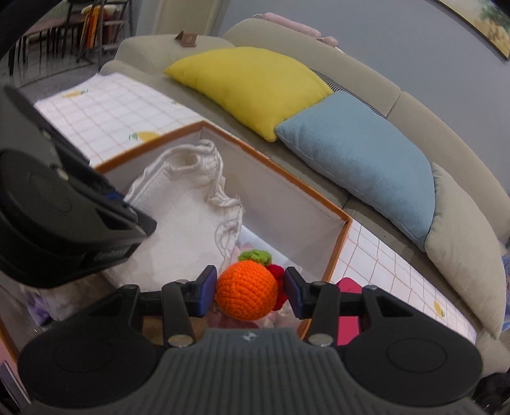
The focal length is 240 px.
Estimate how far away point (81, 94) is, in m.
0.45
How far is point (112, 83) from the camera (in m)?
0.52
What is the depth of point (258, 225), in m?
0.32
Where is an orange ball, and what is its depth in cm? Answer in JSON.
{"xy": [247, 289], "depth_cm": 12.8}
